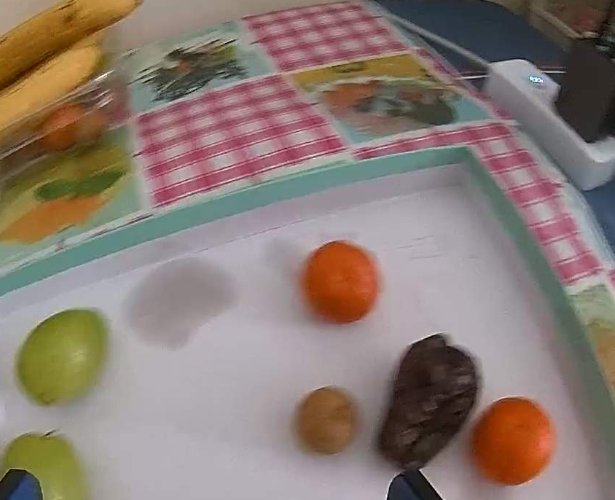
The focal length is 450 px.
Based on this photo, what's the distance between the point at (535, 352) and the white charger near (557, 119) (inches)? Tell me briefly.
Going straight from the point at (535, 352) to the white charger near (557, 119) covers 6.7 in.
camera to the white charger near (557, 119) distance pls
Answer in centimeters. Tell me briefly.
The white charger near (557, 119) appears at a camera distance of 26.8 cm.
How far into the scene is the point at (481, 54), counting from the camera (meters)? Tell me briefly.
The distance between the lens and the point at (481, 54) is 0.364 m.
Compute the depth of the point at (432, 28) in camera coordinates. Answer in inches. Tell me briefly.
Looking through the camera, the point at (432, 28) is about 15.3 in away.
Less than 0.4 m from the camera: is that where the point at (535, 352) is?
Yes
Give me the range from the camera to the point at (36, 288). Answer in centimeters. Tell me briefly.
Relative to the camera, the point at (36, 288) sits at a depth of 20.7 cm.
